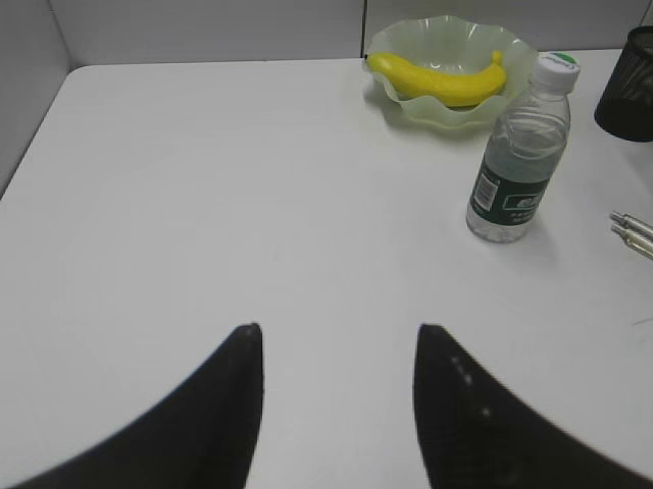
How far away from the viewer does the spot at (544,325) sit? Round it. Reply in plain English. Close to 0.41 meters.
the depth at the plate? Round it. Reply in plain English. 0.63 meters from the camera.
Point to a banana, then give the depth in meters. (438,77), 0.60 meters
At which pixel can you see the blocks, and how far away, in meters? I'd need a view that shows the blocks, and this one doesn't.
